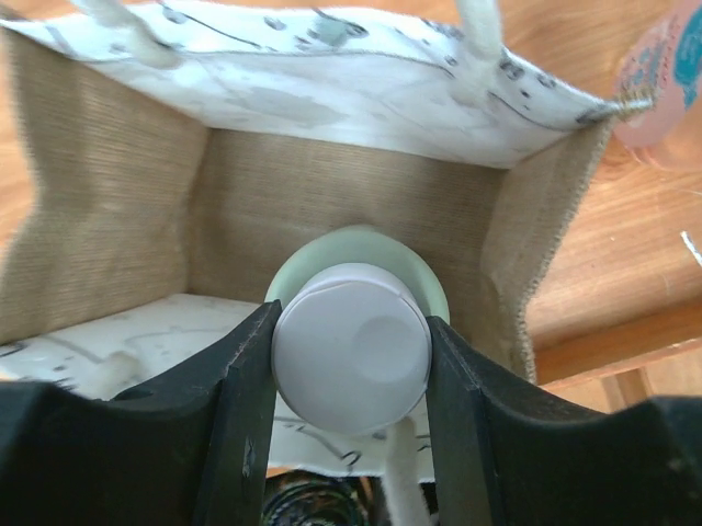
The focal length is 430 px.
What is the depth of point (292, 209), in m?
0.286
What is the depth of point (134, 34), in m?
0.145
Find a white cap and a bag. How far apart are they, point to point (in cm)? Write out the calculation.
White cap: pixel (352, 339), depth ≈ 12.0 cm
Bag: pixel (201, 137), depth ≈ 26.8 cm
Difference across the image ≈ 14.1 cm
Depth difference = 26.8 − 12.0 = 14.8 cm
Straight-line distance = √(difference across the image² + depth difference²) = √(14.1² + 14.8²) = 20.4 cm
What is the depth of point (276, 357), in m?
0.119
